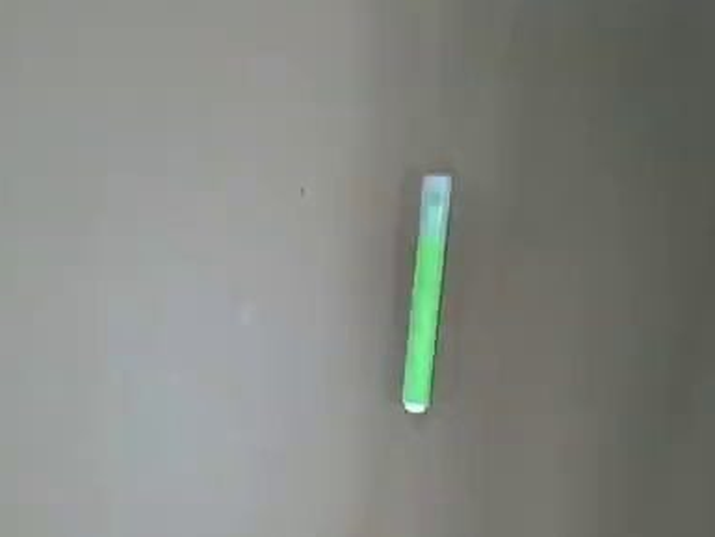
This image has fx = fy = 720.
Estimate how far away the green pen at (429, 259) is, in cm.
40.3
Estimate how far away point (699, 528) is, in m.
0.437
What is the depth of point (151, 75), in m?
0.383
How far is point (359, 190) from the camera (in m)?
0.395
